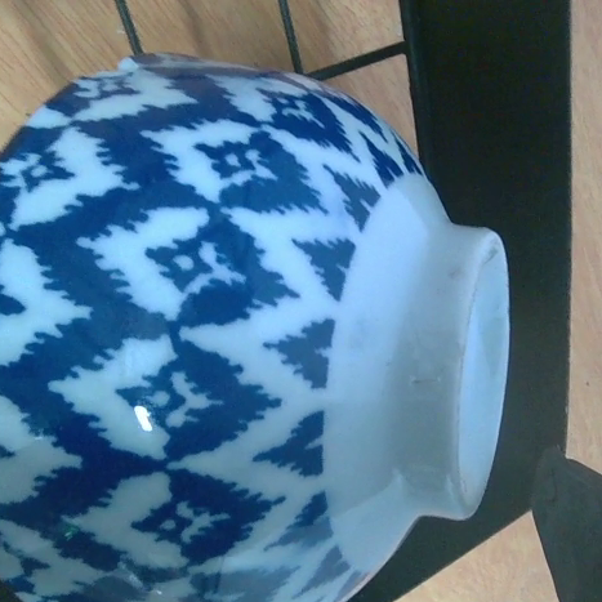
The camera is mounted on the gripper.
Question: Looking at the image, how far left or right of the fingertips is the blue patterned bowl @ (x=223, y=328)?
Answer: 8 mm left

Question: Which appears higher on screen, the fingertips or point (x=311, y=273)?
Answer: point (x=311, y=273)

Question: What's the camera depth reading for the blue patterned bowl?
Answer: around 52 mm

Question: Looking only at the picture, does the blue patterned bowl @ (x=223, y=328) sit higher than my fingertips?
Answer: yes

